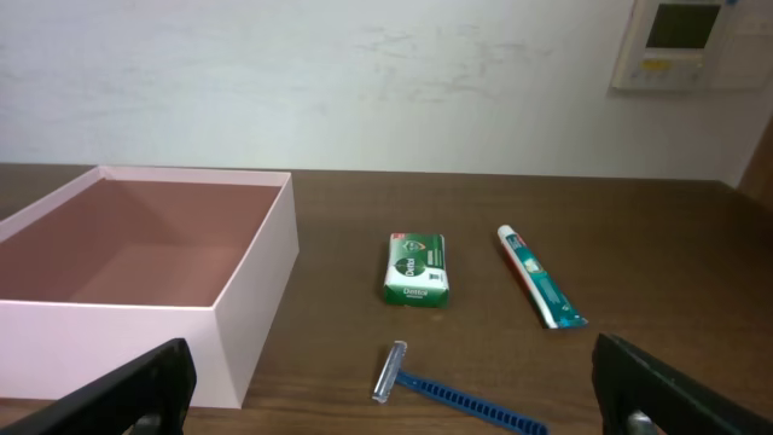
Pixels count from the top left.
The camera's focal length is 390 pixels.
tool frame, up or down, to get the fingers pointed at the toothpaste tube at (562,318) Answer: down
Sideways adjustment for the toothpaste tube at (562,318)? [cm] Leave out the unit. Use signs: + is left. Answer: -15.2
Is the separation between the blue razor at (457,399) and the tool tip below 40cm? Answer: yes
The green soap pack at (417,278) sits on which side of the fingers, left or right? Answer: right
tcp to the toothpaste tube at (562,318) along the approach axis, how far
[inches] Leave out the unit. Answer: 7.7
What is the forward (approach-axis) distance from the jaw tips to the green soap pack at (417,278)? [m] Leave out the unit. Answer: 0.223
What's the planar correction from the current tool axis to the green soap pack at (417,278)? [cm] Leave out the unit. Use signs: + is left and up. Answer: -2.9, -12.4
